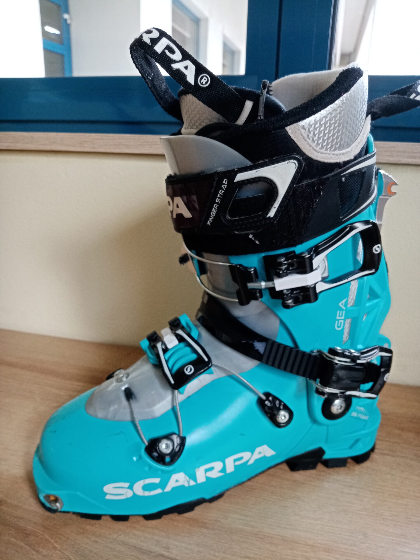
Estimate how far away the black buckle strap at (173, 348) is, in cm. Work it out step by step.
Edge pixels: (154, 331), (189, 382)
Actual span: about 4.2 cm
Span in pixels = sqrt((189 - 154)^2 + (382 - 331)^2) = 62 px
Focal length: about 420 px
Depth = focal length * actual span / span in pixels = 420 * 4.2 / 62 = 28.5 cm
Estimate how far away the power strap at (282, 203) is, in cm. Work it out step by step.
Edge pixels: (172, 222), (375, 187)
Actual span: about 13.5 cm
Span in pixels = sqrt((375 - 172)^2 + (222 - 187)^2) = 206 px
Depth = focal length * actual span / span in pixels = 420 * 13.5 / 206 = 27.5 cm
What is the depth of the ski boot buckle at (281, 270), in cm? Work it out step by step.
Edge pixels: (191, 258), (378, 227)
Actual span: about 11.8 cm
Span in pixels = sqrt((378 - 191)^2 + (258 - 227)^2) = 190 px
Depth = focal length * actual span / span in pixels = 420 * 11.8 / 190 = 26.1 cm
